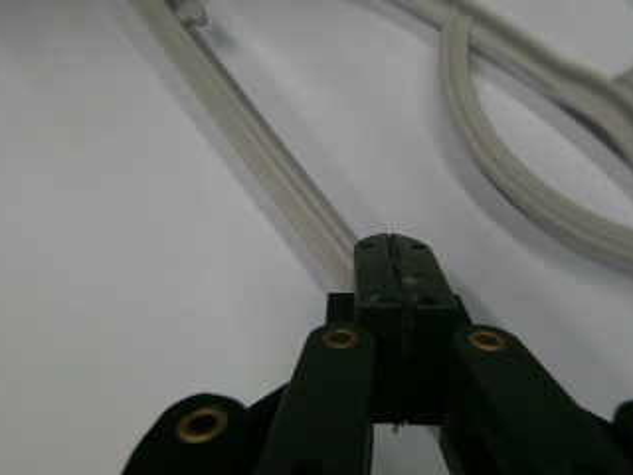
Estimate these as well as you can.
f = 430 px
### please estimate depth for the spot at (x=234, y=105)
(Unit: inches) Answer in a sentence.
The range from the camera to the spot at (x=234, y=105) is 6.4 inches.

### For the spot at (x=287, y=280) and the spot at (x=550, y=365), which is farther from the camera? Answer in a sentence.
When the spot at (x=287, y=280) and the spot at (x=550, y=365) are compared by camera distance, the farther is the spot at (x=287, y=280).

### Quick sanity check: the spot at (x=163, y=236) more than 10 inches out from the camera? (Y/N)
N.

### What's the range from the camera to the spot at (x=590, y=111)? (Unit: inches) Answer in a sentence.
The estimated depth of the spot at (x=590, y=111) from the camera is 5.7 inches.

